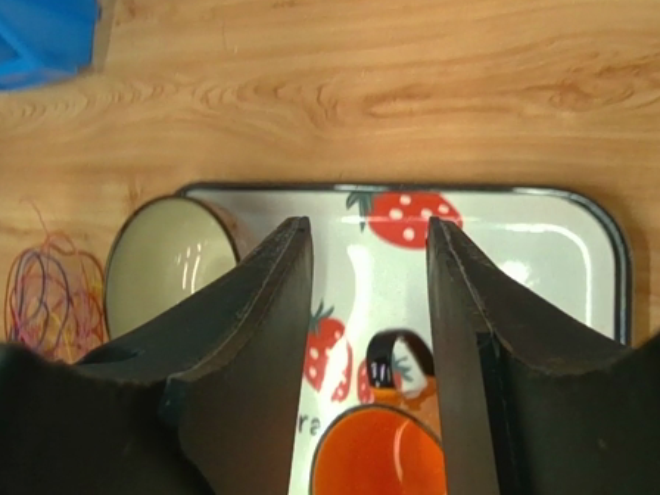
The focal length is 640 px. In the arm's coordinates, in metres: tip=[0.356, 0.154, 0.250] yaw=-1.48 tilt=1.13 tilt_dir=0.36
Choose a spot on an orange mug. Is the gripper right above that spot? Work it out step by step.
Orange mug: pixel (379, 466)
Going straight down, the gripper lands at: (585, 253)
Offset right in the picture ≈ -0.115 m
Offset up in the picture ≈ -0.119 m
Picture right, in the arm's axes = (cos(yaw), sin(yaw)) = (cos(-1.48), sin(-1.48)) = (0.091, -0.996)
Picture up, in the arm's axes = (-sin(yaw), cos(yaw)) = (0.996, 0.091)
Move = offset right × picture right + offset up × picture up = -0.115 × (0.091, -0.996) + (-0.119) × (0.996, 0.091) = (-0.129, 0.104) m
New position = tip + move = (0.356, 0.154) + (-0.129, 0.104) = (0.227, 0.258) m
Distance to move = √((-0.129)² + 0.104²) = 0.166 m
Lined up (within 0.02 m)? 0.166 ≥ 0.02, so no
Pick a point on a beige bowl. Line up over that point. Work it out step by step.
Beige bowl: pixel (174, 248)
Going straight down, the gripper lands at: (585, 253)
Offset right in the picture ≈ -0.283 m
Offset up in the picture ≈ 0.008 m
Picture right, in the arm's axes = (cos(yaw), sin(yaw)) = (cos(-1.48), sin(-1.48)) = (0.091, -0.996)
Picture up, in the arm's axes = (-sin(yaw), cos(yaw)) = (0.996, 0.091)
Move = offset right × picture right + offset up × picture up = -0.283 × (0.091, -0.996) + 0.008 × (0.996, 0.091) = (-0.018, 0.283) m
New position = tip + move = (0.356, 0.154) + (-0.018, 0.283) = (0.338, 0.437) m
Distance to move = √((-0.018)² + 0.283²) = 0.284 m
Lined up already (within 0.02 m)? 0.284 ≥ 0.02, so no
